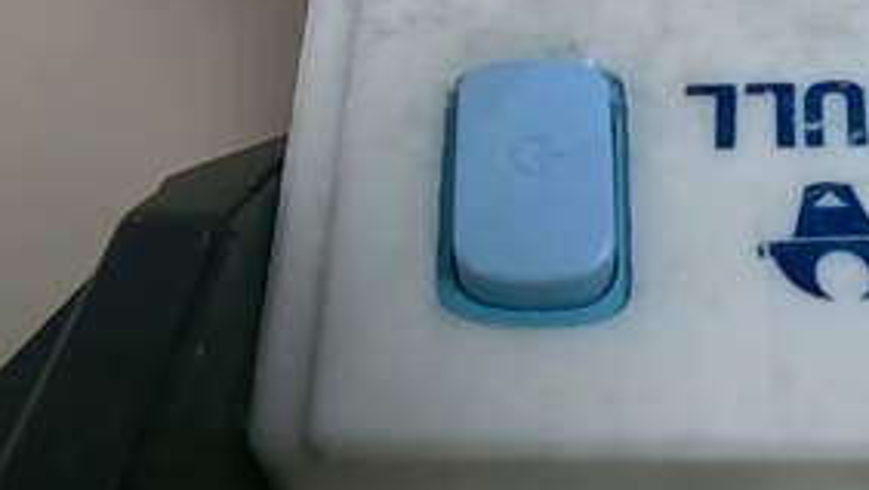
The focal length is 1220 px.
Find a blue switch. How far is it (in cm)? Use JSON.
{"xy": [534, 223], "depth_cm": 8.2}
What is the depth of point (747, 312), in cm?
8.0
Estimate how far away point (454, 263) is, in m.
0.082
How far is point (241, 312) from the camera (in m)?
0.080
